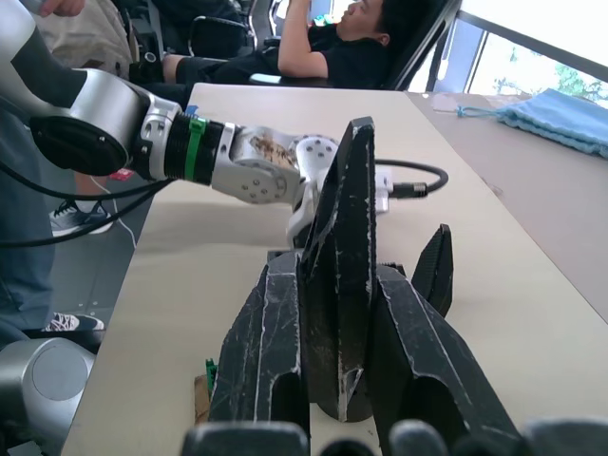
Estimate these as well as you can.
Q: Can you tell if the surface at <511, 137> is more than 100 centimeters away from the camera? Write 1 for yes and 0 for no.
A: 0
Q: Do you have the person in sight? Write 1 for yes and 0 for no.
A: 1
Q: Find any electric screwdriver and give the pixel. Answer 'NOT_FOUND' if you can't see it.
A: NOT_FOUND
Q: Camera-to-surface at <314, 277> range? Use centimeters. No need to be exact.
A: 8 centimeters
